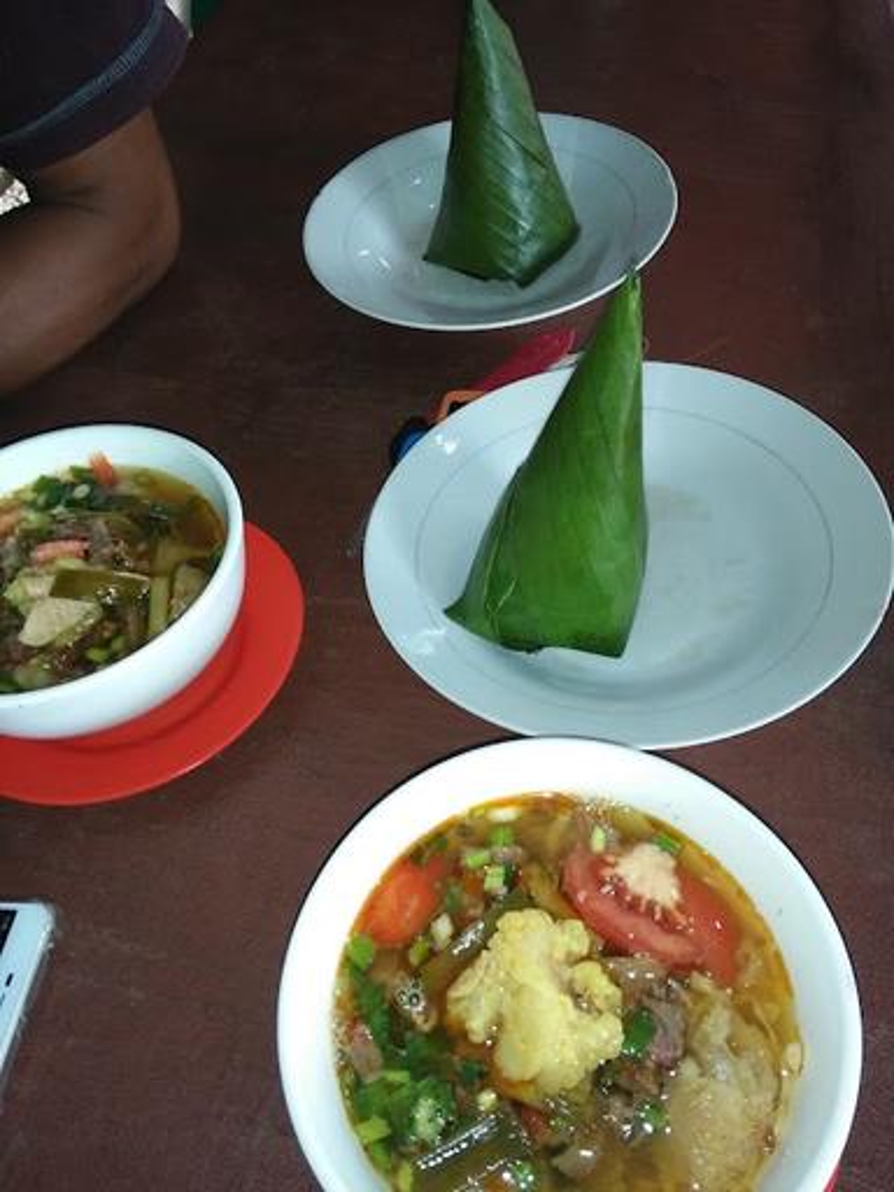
the white ceramic plate located at (403, 217) vs the point at (420, 625) closest: point at (420, 625)
the point at (729, 94) vs the point at (611, 448) closest: point at (611, 448)
the green banana leaf wrap located at (573, 513) vs the red tomato slice located at (646, 930) closest: red tomato slice
d(the cauliflower floret located at (538, 1002), the point at (420, 625)) (inches): 6.6
depth reading for the cauliflower floret located at (538, 1002) (inches): 19.1
depth at the point at (375, 1023) (inches): 19.7
distance from the red tomato slice located at (646, 930) to the white ceramic plate located at (403, 217) (inches): 16.9
